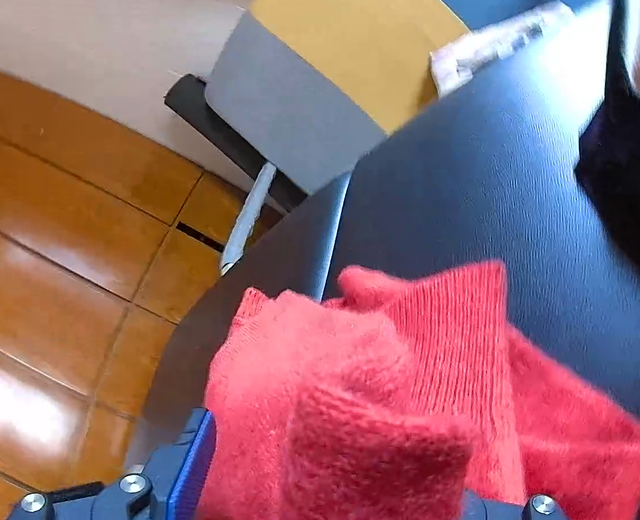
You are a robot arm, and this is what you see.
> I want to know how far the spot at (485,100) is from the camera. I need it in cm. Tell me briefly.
I'd estimate 25.3 cm.
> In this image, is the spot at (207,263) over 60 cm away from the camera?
Yes
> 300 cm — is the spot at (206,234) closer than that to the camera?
Yes
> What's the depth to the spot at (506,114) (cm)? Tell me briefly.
Close to 22.1 cm.
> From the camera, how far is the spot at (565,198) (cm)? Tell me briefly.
Somewhere near 14.8 cm.
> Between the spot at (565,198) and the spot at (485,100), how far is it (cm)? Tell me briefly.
Approximately 14.7 cm.
